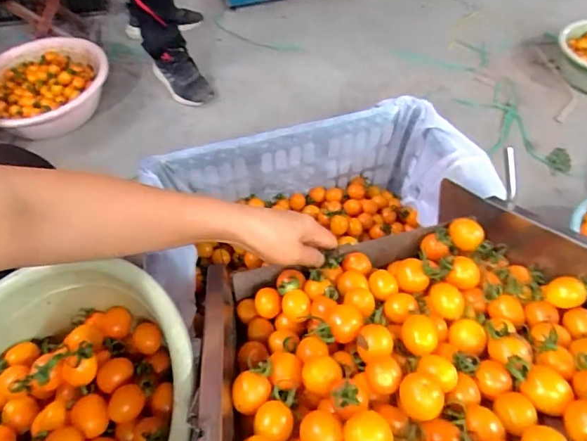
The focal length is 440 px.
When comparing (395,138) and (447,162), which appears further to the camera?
(395,138)

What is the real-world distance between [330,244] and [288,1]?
138.9 cm

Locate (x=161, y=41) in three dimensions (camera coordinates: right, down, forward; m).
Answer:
(-0.370, -0.501, 1.175)

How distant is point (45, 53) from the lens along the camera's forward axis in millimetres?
1196

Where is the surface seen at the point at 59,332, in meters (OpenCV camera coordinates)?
(-0.249, 0.117, 0.465)

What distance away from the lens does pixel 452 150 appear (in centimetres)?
69.0

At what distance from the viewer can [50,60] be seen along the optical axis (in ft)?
3.903

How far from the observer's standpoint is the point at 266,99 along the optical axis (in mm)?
1213

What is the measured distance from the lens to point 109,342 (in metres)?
0.433

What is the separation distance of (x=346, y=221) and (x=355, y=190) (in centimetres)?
9.0

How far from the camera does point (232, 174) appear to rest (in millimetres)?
765

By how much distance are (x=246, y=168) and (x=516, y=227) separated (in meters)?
0.427

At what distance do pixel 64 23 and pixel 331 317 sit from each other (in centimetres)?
148.4

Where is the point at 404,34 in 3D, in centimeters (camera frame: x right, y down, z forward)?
(33.7, -57.5, 133.3)

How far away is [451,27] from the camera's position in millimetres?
1303

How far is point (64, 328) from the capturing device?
464mm

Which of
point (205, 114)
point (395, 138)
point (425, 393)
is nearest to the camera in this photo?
point (425, 393)

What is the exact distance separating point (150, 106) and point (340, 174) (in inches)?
25.86

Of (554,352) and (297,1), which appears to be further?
(297,1)

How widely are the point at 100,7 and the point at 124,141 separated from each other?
0.612 metres

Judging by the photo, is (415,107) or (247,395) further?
(415,107)

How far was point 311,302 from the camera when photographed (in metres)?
0.444

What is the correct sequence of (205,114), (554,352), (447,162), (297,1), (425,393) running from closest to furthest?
(425,393) → (554,352) → (447,162) → (205,114) → (297,1)
